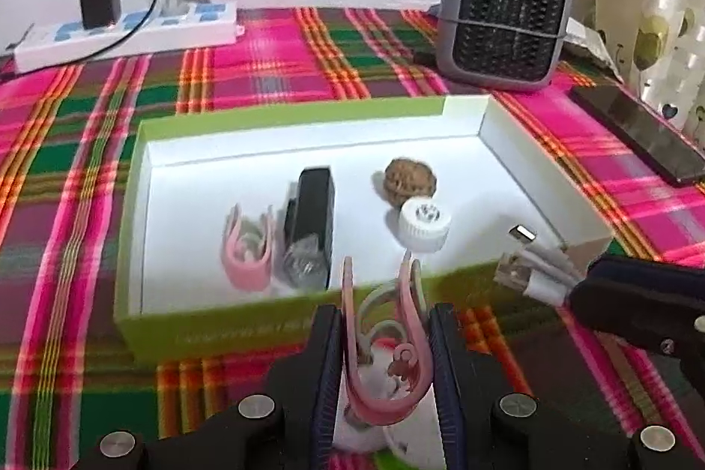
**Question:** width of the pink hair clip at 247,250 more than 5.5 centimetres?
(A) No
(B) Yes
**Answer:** (A) No

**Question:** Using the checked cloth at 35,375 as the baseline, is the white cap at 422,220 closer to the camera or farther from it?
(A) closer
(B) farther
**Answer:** (B) farther

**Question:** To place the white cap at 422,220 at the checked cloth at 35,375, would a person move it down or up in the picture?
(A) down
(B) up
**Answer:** (A) down

